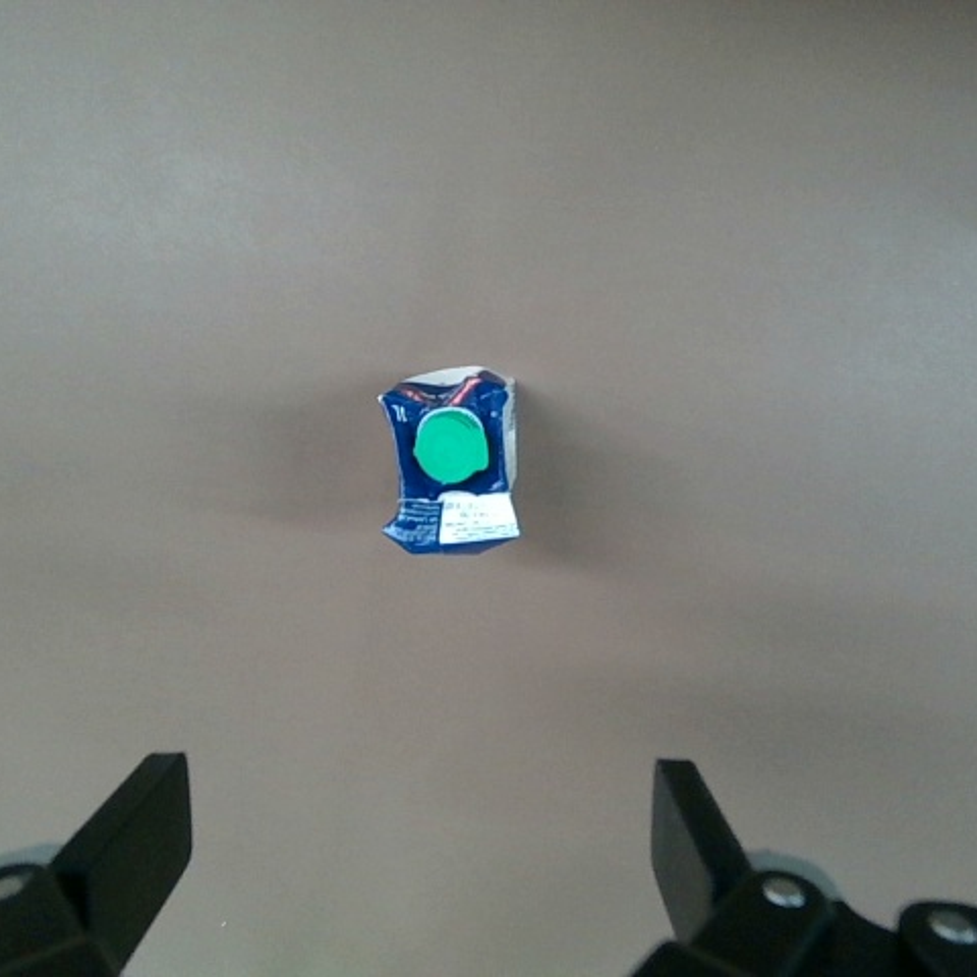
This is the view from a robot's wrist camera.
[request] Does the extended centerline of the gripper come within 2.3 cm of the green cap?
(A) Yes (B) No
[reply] B
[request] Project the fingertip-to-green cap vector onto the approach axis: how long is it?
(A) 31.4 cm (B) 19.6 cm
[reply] B
